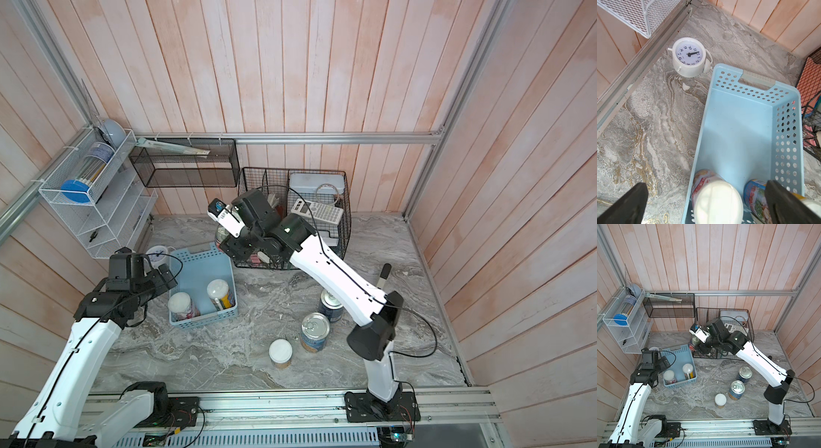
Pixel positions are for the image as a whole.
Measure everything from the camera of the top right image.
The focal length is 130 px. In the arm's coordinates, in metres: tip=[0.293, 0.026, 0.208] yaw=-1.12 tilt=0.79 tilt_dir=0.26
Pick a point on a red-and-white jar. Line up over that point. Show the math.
Red-and-white jar: pixel (717, 197)
Going straight down, the gripper lands at: (693, 170)
Offset right in the image ≈ 0.028 m
Offset up in the image ≈ -0.027 m
Image right, in the arm's axes = (cos(yaw), sin(yaw)) = (cos(-1.12), sin(-1.12)) = (0.436, -0.900)
Image up, in the arm's axes = (-sin(yaw), cos(yaw)) = (0.900, 0.436)
Move = offset right × image right + offset up × image up = 0.028 × (0.436, -0.900) + (-0.027) × (0.900, 0.436) = (-0.012, -0.037) m
Target = tip + move = (0.293, 0.026) + (-0.012, -0.037) = (0.281, -0.011) m
Length of the move = √((-0.012)² + (-0.037)²) = 0.039 m
Lined up before moving (within 0.02 m)? 0.039 ≥ 0.02, so no
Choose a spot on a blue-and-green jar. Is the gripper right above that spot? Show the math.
Blue-and-green jar: pixel (756, 195)
Going straight down, the gripper lands at: (693, 170)
Offset right in the image ≈ 0.125 m
Offset up in the image ≈ -0.047 m
Image right, in the arm's axes = (cos(yaw), sin(yaw)) = (cos(-1.12), sin(-1.12)) = (0.436, -0.900)
Image up, in the arm's axes = (-sin(yaw), cos(yaw)) = (0.900, 0.436)
Move = offset right × image right + offset up × image up = 0.125 × (0.436, -0.900) + (-0.047) × (0.900, 0.436) = (0.012, -0.133) m
Target = tip + move = (0.293, 0.026) + (0.012, -0.133) = (0.305, -0.107) m
Length of the move = √(0.012² + (-0.133)²) = 0.134 m
Lined up (within 0.02 m)? 0.134 ≥ 0.02, so no
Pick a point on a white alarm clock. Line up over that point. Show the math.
White alarm clock: pixel (688, 56)
Going straight down, the gripper lands at: (693, 170)
Offset right in the image ≈ -0.015 m
Offset up in the image ≈ 0.253 m
Image right, in the arm's axes = (cos(yaw), sin(yaw)) = (cos(-1.12), sin(-1.12)) = (0.436, -0.900)
Image up, in the arm's axes = (-sin(yaw), cos(yaw)) = (0.900, 0.436)
Move = offset right × image right + offset up × image up = -0.015 × (0.436, -0.900) + 0.253 × (0.900, 0.436) = (0.221, 0.124) m
Target = tip + move = (0.293, 0.026) + (0.221, 0.124) = (0.514, 0.150) m
Length of the move = √(0.221² + 0.124²) = 0.253 m
Lined up before moving (within 0.02 m)? 0.253 ≥ 0.02, so no
